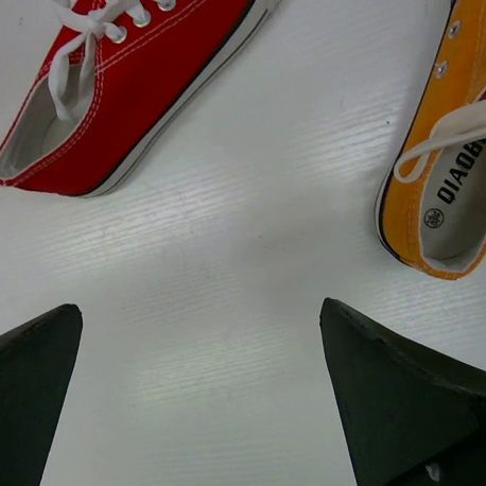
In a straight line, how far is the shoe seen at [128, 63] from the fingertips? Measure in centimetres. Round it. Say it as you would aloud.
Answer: Fifteen centimetres.
